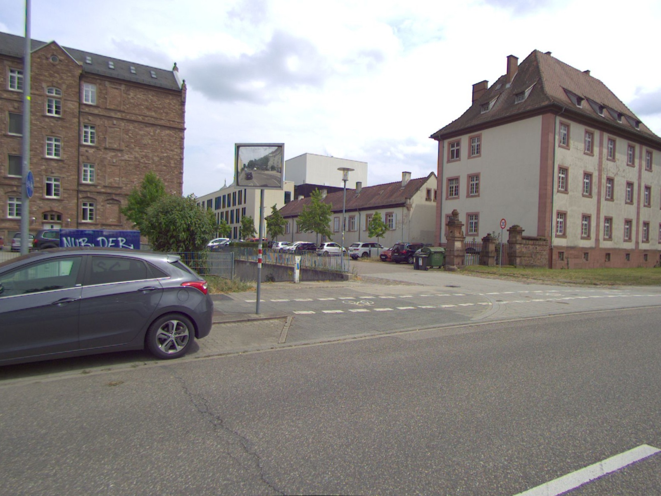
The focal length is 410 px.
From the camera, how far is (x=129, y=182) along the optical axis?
141ft

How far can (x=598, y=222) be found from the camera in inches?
1406

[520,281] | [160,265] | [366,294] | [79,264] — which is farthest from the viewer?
[520,281]

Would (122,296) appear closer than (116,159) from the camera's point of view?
Yes

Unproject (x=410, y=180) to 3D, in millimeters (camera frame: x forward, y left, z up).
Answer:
(46263, -9075, 7358)

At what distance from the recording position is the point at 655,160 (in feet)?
137

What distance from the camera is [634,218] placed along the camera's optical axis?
39.5 metres

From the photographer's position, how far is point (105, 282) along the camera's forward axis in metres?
5.01

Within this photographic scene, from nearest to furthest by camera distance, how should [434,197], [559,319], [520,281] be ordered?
[559,319], [520,281], [434,197]

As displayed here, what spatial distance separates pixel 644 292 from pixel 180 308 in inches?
629

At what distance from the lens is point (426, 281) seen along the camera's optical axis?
16926mm

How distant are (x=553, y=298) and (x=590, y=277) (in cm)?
1056

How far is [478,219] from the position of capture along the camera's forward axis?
35.5 metres

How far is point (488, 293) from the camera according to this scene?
13.3 metres

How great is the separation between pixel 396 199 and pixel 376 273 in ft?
80.7

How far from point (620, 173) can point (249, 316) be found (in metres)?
41.2

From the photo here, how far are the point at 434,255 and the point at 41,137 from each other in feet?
124

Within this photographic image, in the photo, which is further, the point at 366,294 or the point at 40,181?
the point at 40,181

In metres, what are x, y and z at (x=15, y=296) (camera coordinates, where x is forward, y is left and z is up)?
(4.52, 3.58, -0.53)

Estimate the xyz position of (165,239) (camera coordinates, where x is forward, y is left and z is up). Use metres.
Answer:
(13.08, 5.36, 0.26)

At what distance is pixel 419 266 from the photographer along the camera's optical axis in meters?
25.5

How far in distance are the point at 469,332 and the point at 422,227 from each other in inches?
1481

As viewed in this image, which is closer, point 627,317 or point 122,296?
point 122,296
